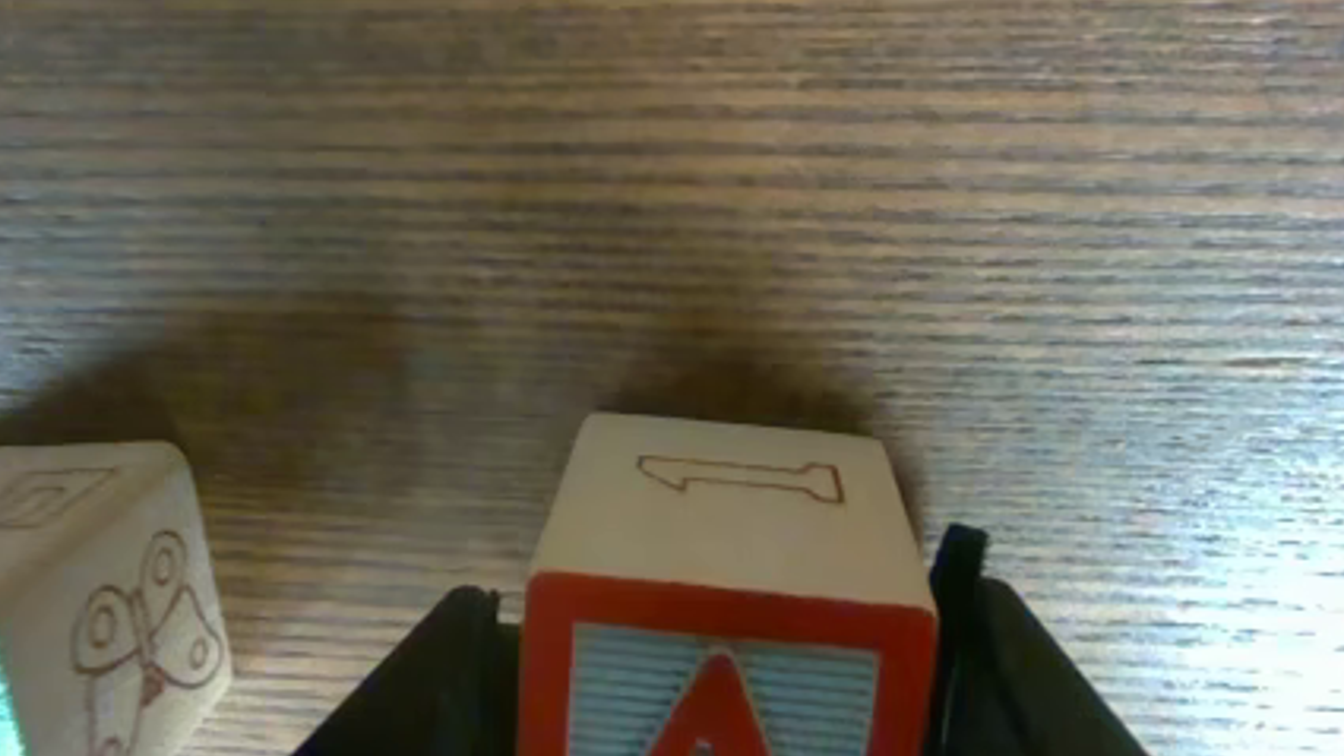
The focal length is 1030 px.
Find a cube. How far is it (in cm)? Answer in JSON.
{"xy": [728, 612], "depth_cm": 7.3}
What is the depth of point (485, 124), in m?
0.097
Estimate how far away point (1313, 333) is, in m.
0.097
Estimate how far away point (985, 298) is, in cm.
9.8
